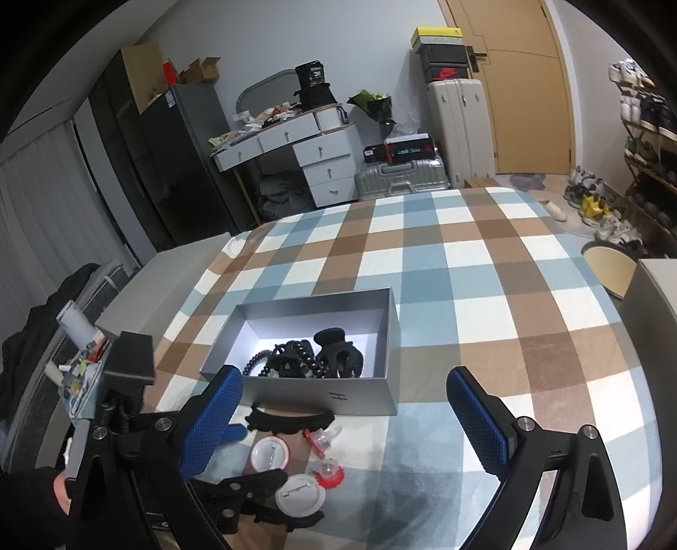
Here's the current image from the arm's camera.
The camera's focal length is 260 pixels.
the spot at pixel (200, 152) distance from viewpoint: 146.0 centimeters
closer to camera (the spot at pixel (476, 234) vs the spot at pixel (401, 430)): the spot at pixel (401, 430)
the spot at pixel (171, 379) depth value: 31.4 centimeters
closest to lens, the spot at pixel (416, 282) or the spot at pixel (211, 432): the spot at pixel (211, 432)
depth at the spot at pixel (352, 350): 23.7 centimeters
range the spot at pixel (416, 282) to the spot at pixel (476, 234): 14.6 centimeters
